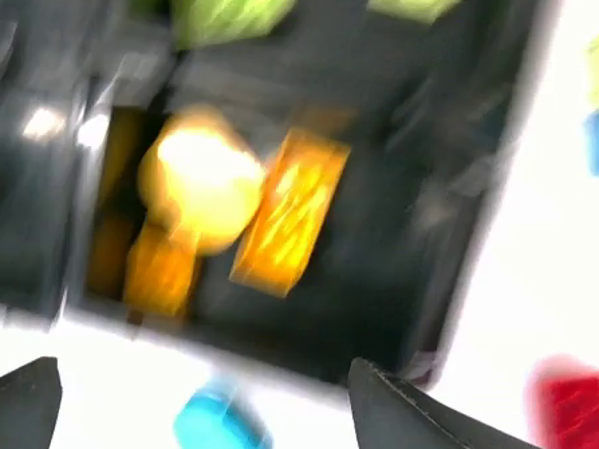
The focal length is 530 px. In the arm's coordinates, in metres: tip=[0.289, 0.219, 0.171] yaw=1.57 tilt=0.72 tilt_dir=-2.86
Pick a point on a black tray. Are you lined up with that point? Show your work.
Black tray: pixel (19, 78)
Going straight down, the gripper lands at: (280, 289)
Offset right in the picture ≈ -0.101 m
Offset up in the picture ≈ 0.100 m
Picture right, in the arm's axes = (cos(yaw), sin(yaw)) = (cos(1.57), sin(1.57)) = (0.001, 1.000)
Picture up, in the arm's axes = (-sin(yaw), cos(yaw)) = (-1.000, 0.001)
Move = offset right × picture right + offset up × picture up = -0.101 × (0.001, 1.000) + 0.100 × (-1.000, 0.001) = (-0.100, -0.101) m
Target = tip + move = (0.289, 0.219) + (-0.100, -0.101) = (0.189, 0.118) m
Distance to move = √((-0.100)² + (-0.101)²) = 0.142 m
Lined up (within 0.02 m)? 0.142 ≥ 0.02, so no
